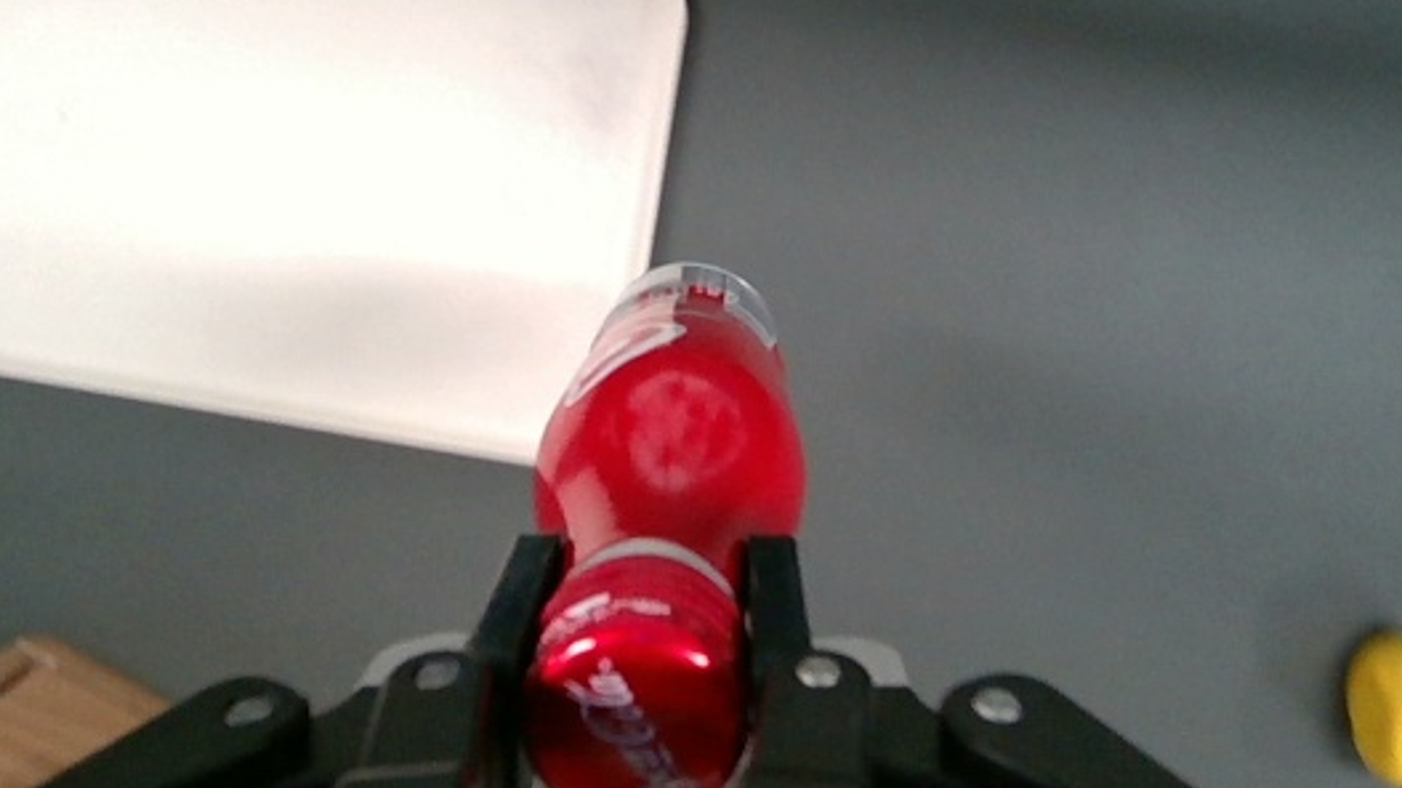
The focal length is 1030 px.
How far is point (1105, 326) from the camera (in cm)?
53.0
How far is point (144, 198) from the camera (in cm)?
52.0
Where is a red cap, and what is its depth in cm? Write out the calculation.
Pixel: (634, 690)
Endpoints: (528, 690), (746, 690)
Apparent span = 746 - 528 = 218 px
Physical span ~ 2.5 cm
Depth = focal length * physical span / apparent span = 1030 * 2.5 / 218 = 11.8 cm
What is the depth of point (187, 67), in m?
0.513
